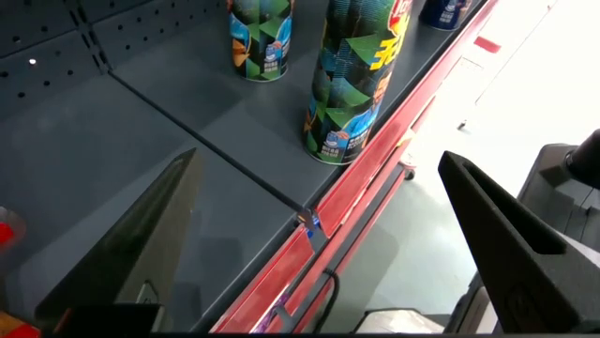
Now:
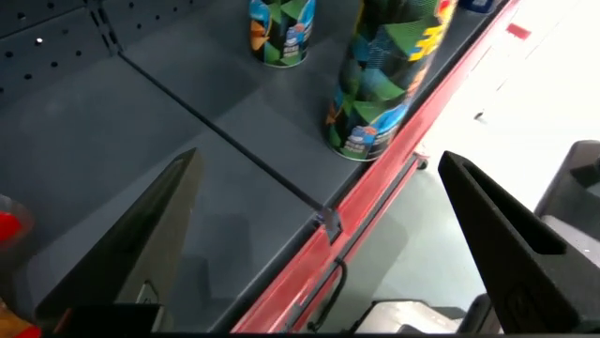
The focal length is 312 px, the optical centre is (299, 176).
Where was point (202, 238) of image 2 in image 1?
[187, 239]
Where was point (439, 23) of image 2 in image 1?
[393, 36]
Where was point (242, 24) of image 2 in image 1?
[224, 43]
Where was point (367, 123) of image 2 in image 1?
[339, 128]
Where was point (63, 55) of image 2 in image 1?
[55, 75]
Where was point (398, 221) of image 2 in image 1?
[388, 231]
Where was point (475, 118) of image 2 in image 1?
[458, 129]
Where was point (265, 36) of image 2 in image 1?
[246, 53]
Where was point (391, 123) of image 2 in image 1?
[362, 127]
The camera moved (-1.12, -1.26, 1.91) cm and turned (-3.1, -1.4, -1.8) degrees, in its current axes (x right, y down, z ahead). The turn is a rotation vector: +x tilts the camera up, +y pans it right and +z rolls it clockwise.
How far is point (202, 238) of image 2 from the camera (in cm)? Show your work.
Match in image 1: (187, 239)
Lens distortion: small
Corrected for the turn = (187, 239) rotated by (3.1, 1.4, 1.8) degrees = (195, 218)
Disparity in y = 218 - 238 = -20 px
Pixels from centre = 218 - 176 = 42 px
Depth = (focal length × move down - pixels from centre × move ahead) / disparity = (312 × (-1.26) - 42 × 1.91) / (-20) = (-393.12 - 80.22) / (-20) = -473.34 / (-20) = 23.7 cm
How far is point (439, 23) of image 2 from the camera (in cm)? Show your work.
Match in image 1: (393, 36)
Lens distortion: small
Corrected for the turn = (393, 36) rotated by (3.1, 1.4, 1.8) degrees = (409, 17)
Disparity in x = 409 - 439 = -30 px
Pixels from centre = 409 - 299 = 110 px
Depth = (focal length × move right - pixels from centre × move ahead) / disparity = (312 × (-1.12) - 110 × 1.91) / (-30) = (-349.44 - 210.1) / (-30) = -559.54 / (-30) = 18.7 cm
